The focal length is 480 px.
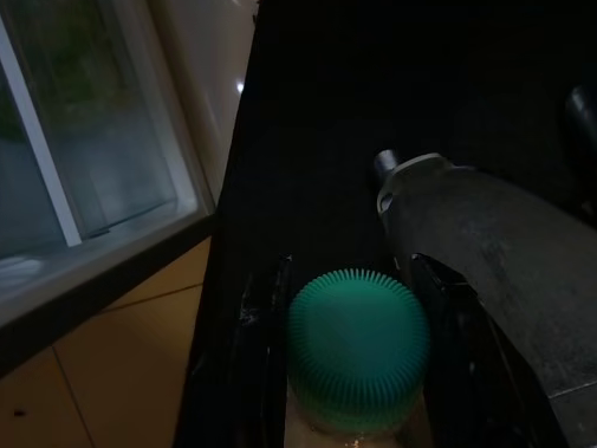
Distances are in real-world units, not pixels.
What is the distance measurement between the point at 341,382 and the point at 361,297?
0.018m

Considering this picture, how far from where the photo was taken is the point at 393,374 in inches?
3.46

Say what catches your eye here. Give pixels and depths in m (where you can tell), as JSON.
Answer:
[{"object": "ribbed green cap", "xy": [357, 354], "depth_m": 0.090}, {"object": "black floor mat", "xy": [413, 73]}]

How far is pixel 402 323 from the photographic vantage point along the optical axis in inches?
3.64

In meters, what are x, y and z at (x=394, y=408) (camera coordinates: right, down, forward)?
(0.018, 0.034, 0.088)

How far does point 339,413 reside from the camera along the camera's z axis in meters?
0.089

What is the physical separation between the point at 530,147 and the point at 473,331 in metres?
0.572

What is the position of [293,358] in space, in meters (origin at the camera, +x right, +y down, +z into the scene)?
(-0.001, 0.026, 0.092)

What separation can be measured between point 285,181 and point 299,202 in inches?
1.37

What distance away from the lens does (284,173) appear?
63.9 cm

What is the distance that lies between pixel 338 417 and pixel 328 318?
0.019 meters

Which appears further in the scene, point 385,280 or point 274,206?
point 274,206

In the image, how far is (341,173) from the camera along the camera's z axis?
0.631 metres

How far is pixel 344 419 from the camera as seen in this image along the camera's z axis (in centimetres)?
8.9

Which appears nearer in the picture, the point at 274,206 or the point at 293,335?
the point at 293,335

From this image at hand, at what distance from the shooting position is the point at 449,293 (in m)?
0.090

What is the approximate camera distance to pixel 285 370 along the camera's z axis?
9.0 cm
